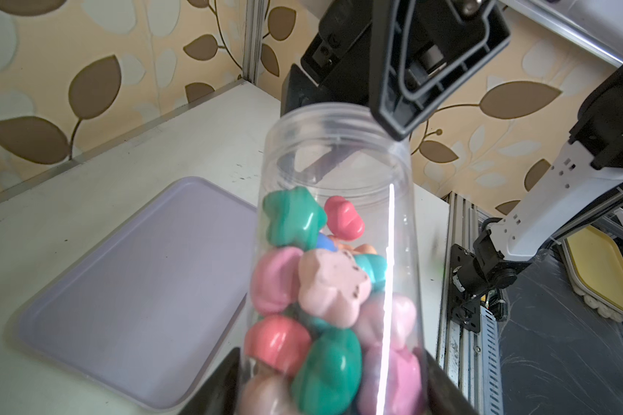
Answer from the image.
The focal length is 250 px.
| width (the lilac tray) | 0.218 metres |
| the lilac tray distance from lens | 0.327 metres |
